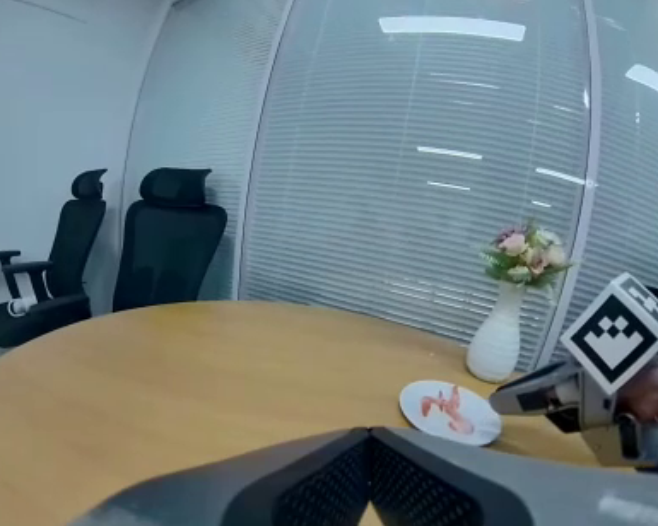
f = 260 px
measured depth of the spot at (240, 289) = 1000 mm
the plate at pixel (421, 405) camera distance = 321 mm
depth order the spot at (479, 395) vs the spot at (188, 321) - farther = The spot at (188, 321)
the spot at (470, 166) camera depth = 641 mm
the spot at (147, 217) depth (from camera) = 990 mm
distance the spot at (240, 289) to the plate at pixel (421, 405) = 840 mm
